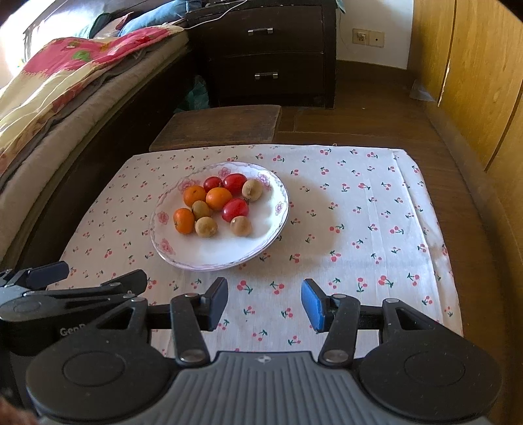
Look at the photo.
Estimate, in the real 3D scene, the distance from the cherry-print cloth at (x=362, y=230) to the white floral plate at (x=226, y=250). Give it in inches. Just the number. 6.8
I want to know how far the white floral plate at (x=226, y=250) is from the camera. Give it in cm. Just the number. 29.5
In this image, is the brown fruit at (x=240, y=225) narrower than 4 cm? Yes.
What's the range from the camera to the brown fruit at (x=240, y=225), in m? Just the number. 0.292
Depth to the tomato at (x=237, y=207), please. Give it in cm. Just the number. 30.8
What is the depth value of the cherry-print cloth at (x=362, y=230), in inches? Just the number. 11.5
